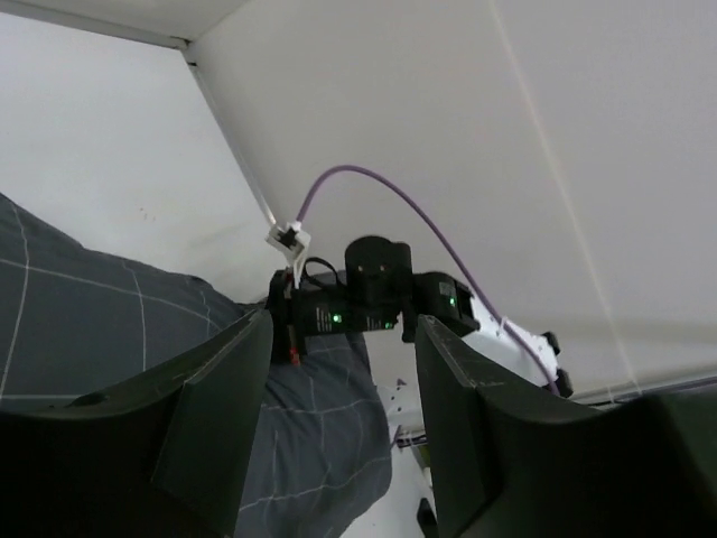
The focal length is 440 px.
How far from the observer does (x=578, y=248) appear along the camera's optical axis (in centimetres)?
82.1

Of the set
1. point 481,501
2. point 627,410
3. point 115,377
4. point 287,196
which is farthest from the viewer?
point 287,196

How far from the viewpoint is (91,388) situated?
1.077ft

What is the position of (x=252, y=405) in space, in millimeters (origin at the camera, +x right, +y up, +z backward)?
(-30, -37, -125)

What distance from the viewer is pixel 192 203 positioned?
2.432 feet

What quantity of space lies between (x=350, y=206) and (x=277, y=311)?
1.621 ft

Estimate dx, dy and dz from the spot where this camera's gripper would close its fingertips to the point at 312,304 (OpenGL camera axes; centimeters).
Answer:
(-4.6, -1.8, -34.7)

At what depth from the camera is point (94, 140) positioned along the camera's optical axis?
608 millimetres

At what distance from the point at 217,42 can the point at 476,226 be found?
661mm

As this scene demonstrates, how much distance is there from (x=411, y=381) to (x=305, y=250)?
65.5cm

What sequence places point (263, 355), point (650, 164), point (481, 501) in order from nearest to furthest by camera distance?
1. point (481, 501)
2. point (263, 355)
3. point (650, 164)

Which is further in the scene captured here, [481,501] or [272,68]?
[272,68]

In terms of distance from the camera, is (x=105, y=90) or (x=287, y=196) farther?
(x=287, y=196)

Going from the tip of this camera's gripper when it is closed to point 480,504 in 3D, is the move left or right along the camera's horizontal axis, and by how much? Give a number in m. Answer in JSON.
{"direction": "right", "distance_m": 0.025}

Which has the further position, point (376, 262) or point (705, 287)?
point (705, 287)

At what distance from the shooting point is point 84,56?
0.642 meters

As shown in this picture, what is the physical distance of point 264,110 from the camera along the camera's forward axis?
935mm

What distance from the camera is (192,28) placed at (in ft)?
2.839

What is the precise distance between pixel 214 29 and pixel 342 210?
0.458 metres

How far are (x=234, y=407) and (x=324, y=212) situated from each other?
885mm

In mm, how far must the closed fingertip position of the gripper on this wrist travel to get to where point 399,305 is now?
345

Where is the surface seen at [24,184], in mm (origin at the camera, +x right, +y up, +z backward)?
(-386, 102, -502)

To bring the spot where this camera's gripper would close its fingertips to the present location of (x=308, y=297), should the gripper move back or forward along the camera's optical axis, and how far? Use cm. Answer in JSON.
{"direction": "forward", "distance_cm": 34.9}

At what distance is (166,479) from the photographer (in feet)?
0.231

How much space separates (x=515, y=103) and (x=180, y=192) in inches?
23.77

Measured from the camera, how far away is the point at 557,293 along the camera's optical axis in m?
0.862

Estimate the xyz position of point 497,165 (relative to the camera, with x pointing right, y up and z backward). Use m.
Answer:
(0.263, 0.203, -0.827)
